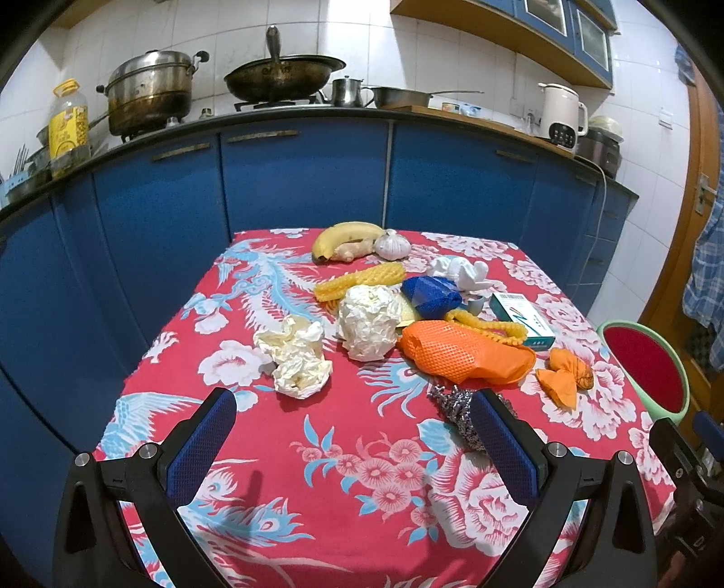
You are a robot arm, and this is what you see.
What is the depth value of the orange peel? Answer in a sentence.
I'd say 213 mm.
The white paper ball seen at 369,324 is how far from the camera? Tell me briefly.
Around 223 mm.
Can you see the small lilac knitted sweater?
No
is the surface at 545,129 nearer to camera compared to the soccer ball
I can't spot any soccer ball.
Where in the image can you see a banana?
346,237
